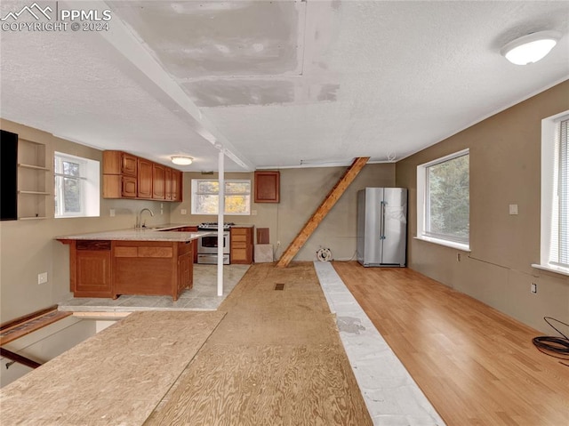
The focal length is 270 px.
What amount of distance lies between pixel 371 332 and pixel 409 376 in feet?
2.39

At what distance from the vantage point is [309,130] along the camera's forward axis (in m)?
3.74

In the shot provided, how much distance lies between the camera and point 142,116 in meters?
2.94

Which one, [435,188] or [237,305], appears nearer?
[237,305]

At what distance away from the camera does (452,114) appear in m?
3.26

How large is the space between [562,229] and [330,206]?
3.95 metres

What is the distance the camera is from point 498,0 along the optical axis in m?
1.48

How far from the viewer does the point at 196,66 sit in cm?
204

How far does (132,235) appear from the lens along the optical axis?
147 inches

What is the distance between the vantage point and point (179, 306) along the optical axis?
3371mm

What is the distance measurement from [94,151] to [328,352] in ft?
15.5

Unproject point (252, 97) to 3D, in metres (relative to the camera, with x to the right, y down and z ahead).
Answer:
(-0.31, -1.13, 2.61)

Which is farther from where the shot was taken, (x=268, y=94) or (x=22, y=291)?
(x=22, y=291)

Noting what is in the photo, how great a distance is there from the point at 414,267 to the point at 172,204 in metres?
5.96

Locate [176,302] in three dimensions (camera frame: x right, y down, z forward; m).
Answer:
(-1.41, 1.17, 3.49)

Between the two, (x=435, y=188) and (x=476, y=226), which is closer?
(x=476, y=226)

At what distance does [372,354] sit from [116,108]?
3411 mm

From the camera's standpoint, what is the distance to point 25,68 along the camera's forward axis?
196 centimetres

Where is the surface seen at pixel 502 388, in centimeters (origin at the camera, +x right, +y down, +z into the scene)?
(154, 124, 189)

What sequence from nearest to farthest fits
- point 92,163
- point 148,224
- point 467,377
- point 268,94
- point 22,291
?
point 467,377, point 268,94, point 22,291, point 92,163, point 148,224

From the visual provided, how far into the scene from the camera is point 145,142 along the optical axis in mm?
4055

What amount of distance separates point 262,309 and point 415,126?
10.4ft

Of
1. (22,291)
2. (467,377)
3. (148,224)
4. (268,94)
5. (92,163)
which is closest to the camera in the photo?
(467,377)
